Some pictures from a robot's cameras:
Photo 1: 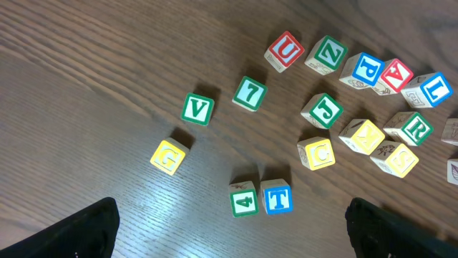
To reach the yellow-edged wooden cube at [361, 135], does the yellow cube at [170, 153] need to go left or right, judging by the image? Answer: Right.
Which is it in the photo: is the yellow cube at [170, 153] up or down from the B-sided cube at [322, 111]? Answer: Down.
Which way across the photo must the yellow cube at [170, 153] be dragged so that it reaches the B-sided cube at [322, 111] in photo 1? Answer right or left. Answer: Right.
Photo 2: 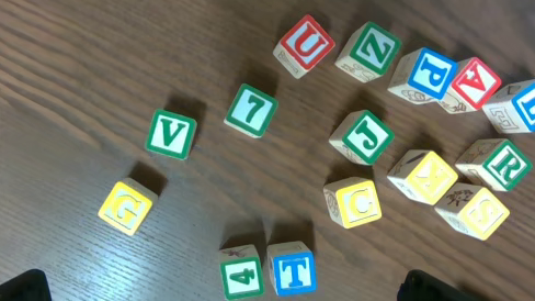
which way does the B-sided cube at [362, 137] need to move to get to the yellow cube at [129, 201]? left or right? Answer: Left.
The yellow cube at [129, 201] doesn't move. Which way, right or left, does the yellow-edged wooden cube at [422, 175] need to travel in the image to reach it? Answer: Left.
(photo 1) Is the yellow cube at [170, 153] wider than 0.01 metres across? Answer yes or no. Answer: Yes.
